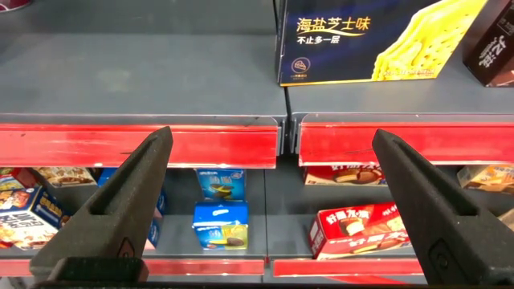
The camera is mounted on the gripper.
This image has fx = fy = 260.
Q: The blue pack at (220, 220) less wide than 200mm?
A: yes
